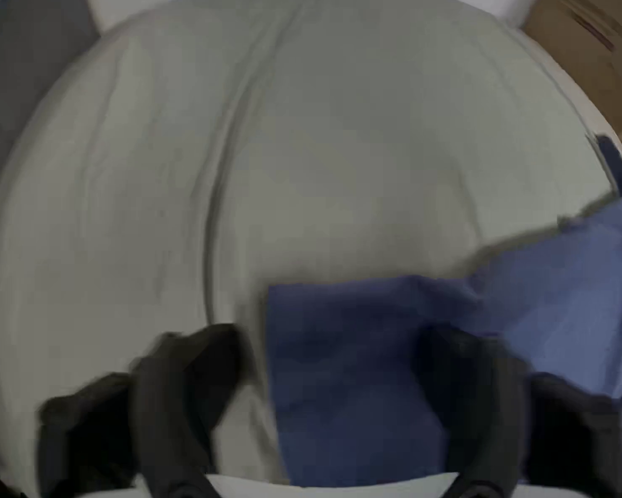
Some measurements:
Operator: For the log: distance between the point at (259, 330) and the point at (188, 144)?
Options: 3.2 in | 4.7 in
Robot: 4.7 in
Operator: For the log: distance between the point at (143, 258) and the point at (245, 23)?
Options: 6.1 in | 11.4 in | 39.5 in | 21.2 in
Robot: 11.4 in
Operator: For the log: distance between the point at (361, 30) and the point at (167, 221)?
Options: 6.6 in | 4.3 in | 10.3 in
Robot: 10.3 in
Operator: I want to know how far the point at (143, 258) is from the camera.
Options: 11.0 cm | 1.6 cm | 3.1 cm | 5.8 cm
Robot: 11.0 cm
